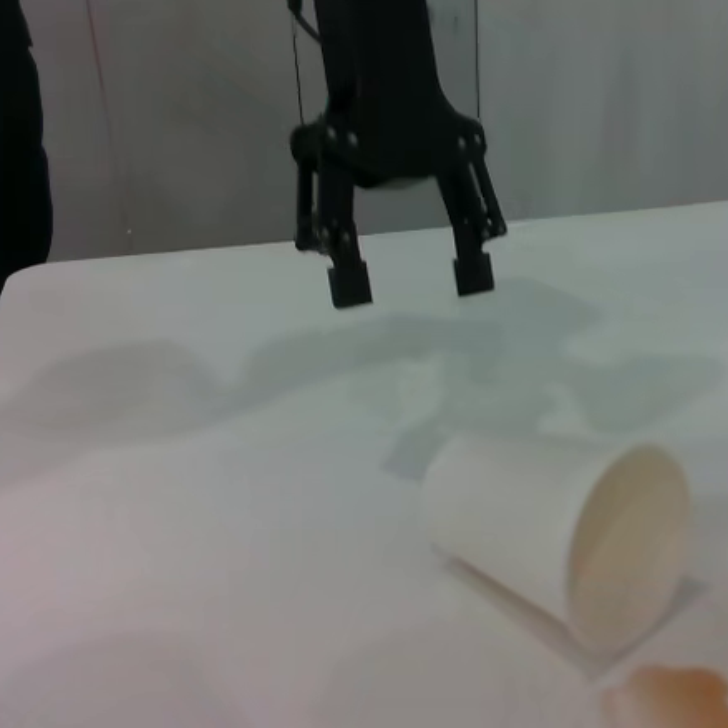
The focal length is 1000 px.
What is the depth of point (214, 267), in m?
0.703
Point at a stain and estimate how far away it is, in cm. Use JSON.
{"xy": [659, 695], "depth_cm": 33.9}
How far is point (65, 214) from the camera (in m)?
1.656
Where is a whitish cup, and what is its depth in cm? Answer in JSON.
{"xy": [516, 511], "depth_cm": 35.1}
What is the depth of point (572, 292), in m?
0.675
